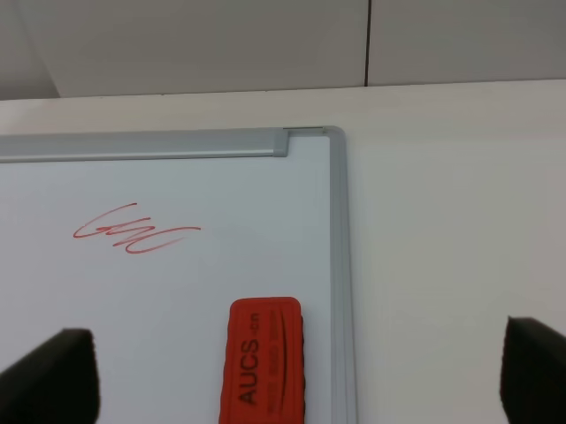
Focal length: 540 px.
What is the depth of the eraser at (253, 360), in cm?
38.1
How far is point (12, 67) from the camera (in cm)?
66.2
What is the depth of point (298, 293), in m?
0.445
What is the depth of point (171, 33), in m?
0.618
